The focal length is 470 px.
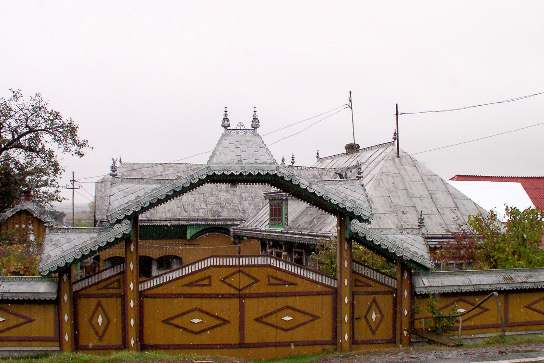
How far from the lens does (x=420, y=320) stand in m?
11.7

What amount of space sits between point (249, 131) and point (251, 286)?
3872 mm

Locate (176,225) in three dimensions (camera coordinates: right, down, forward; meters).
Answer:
(-5.93, 2.70, 29.05)

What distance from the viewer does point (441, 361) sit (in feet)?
31.3

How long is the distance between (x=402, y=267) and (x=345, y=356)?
2583 mm

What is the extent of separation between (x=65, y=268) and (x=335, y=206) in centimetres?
640

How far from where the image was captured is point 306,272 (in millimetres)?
11722

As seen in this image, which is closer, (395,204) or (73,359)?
(73,359)

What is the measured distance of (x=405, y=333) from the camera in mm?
11639

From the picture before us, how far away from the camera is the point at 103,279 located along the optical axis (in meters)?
11.2

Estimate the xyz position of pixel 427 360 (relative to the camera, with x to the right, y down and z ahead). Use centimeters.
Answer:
(320, 367, 967)

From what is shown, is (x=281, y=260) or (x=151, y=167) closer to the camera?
(x=281, y=260)

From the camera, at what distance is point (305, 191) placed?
437 inches

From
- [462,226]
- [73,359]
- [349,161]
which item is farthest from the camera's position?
[349,161]

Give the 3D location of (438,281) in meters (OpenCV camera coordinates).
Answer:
(4.17, 2.50, 11.76)

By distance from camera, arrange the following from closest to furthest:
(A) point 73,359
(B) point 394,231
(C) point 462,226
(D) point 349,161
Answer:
(A) point 73,359 < (B) point 394,231 < (C) point 462,226 < (D) point 349,161

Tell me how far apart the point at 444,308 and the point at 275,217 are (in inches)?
474

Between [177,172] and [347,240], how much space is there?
24229 millimetres

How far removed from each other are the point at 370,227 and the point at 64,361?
762 centimetres

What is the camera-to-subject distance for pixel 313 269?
11747 mm

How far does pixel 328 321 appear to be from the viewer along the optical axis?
11.7 m

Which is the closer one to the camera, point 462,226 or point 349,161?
point 462,226

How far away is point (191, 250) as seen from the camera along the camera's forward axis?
27.7 metres
